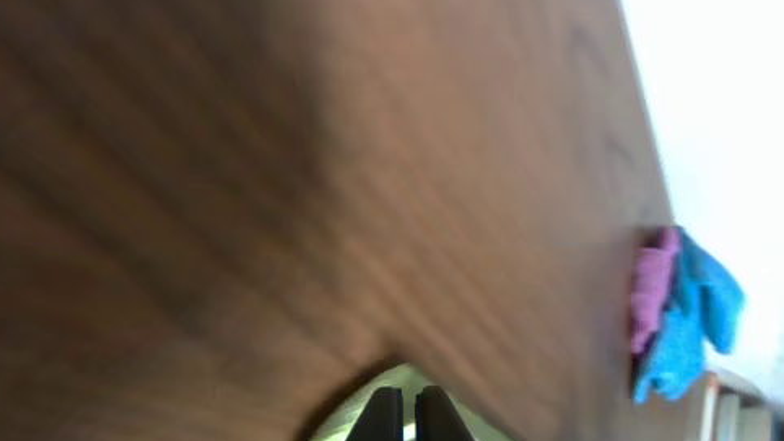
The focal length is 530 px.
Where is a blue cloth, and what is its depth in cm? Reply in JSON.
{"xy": [706, 296], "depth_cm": 49.2}
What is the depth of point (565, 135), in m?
0.321
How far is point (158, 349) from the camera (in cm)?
11.8
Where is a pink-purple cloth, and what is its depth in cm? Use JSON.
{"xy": [654, 264], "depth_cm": 49.1}
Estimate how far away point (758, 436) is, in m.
1.149
